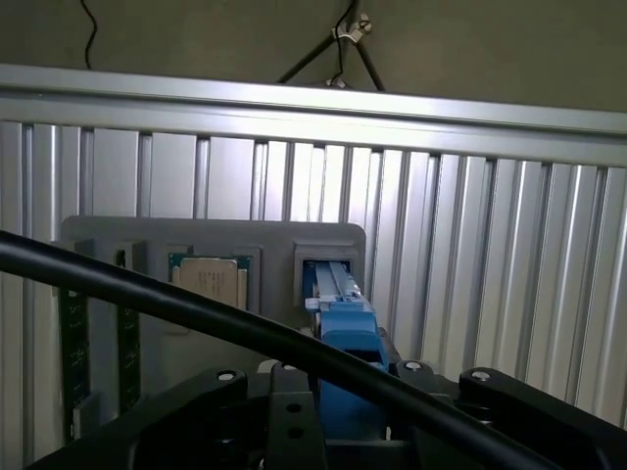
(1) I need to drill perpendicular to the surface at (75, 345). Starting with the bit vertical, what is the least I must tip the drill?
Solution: 65°
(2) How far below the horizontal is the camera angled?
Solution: 85°
